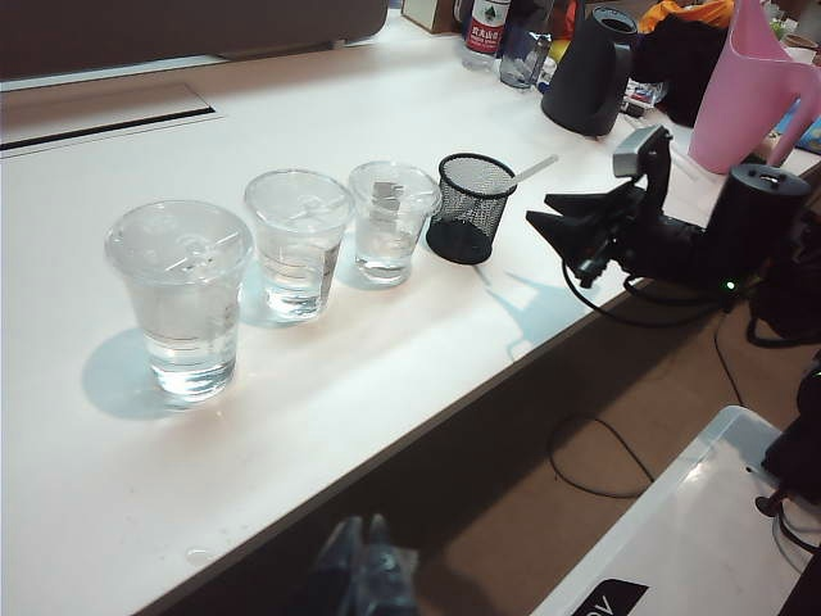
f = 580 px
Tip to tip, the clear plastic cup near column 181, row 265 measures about 154 mm.
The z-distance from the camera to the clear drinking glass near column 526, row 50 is 1089 mm.
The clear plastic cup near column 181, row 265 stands 149 mm high.
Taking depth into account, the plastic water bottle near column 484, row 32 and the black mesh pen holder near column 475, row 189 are 580 mm apart.
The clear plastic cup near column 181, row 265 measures 79 mm across.
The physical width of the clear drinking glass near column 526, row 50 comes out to 76 mm.
